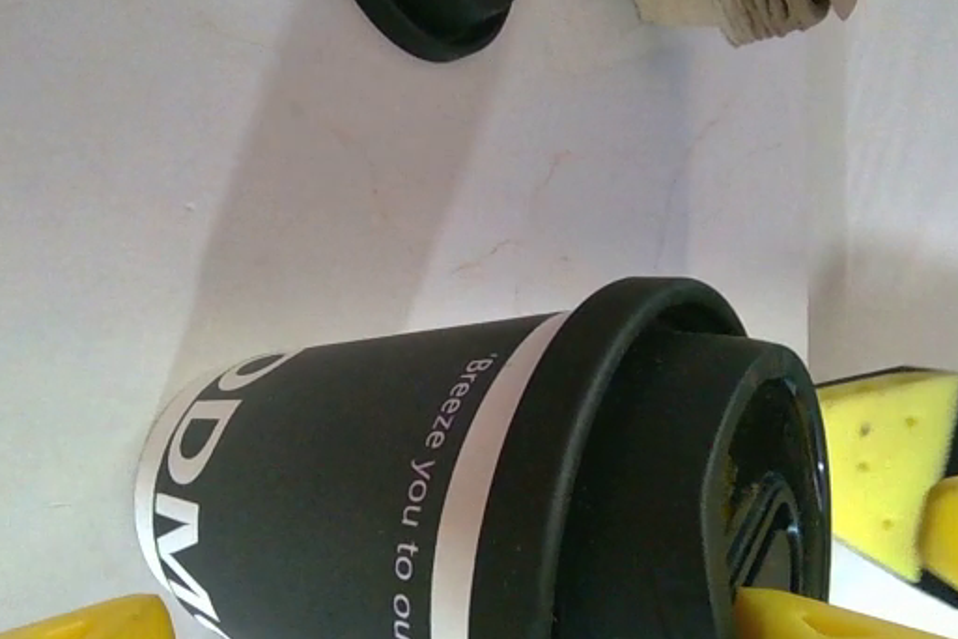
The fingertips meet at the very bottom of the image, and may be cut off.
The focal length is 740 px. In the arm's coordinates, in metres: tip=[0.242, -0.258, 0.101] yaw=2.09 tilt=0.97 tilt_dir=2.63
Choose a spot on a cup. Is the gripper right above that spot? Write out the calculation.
Cup: pixel (449, 527)
Going straight down, the gripper lands at: (442, 631)
Gap right in the image: about -0.005 m
Gap up in the image: about 0.014 m
Image right, in the arm's axes = (cos(yaw), sin(yaw)) = (cos(2.09), sin(2.09)) = (-0.496, 0.868)
Image up, in the arm's axes = (-sin(yaw), cos(yaw)) = (-0.868, -0.496)
Move = gap right * image right + gap up * image up = -0.005 * (-0.496, 0.868) + 0.014 * (-0.868, -0.496) = (-0.010, -0.011) m
New position = tip + move = (0.242, -0.258) + (-0.010, -0.011) = (0.232, -0.269) m
Distance to move = sqrt((-0.010)^2 + (-0.011)^2) = 0.015 m
Lined up (within 0.02 m)? 0.015 < 0.02, so yes
